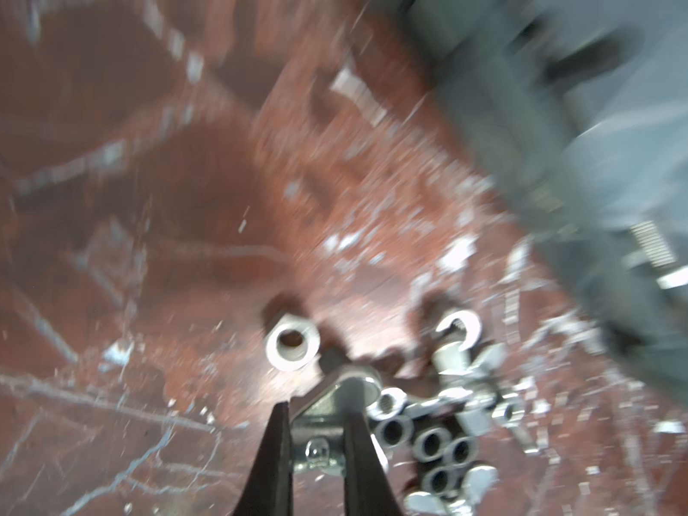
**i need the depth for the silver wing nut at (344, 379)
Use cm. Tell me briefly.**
The depth of the silver wing nut at (344, 379) is 9.7 centimetres.

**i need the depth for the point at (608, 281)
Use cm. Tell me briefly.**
The depth of the point at (608, 281) is 14.0 centimetres.

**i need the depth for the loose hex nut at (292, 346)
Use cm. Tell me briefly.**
The depth of the loose hex nut at (292, 346) is 14.5 centimetres.

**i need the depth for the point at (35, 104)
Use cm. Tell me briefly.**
The depth of the point at (35, 104) is 10.2 centimetres.

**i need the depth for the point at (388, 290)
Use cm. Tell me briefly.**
The depth of the point at (388, 290) is 15.5 centimetres.

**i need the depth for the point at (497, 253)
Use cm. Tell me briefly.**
The depth of the point at (497, 253) is 16.9 centimetres.

